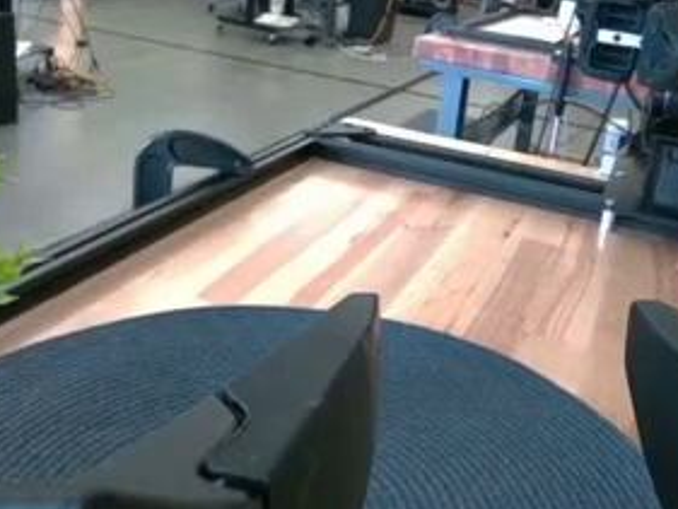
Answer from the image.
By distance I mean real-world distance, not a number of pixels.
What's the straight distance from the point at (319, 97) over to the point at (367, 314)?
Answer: ~165.5 inches
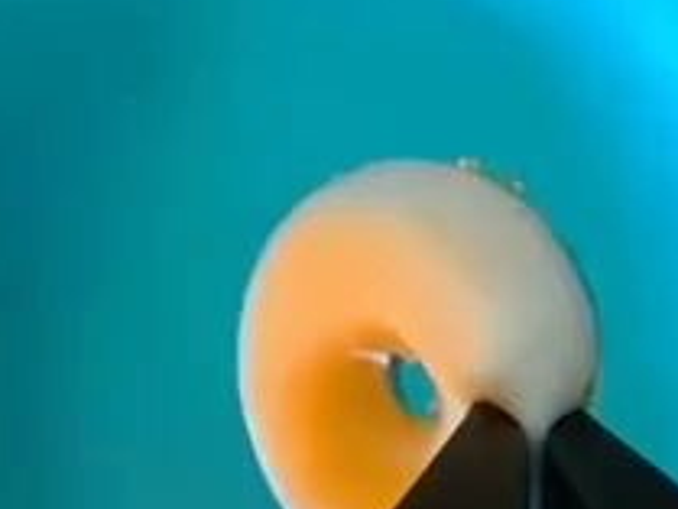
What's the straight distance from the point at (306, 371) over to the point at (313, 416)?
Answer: ~0.2 inches
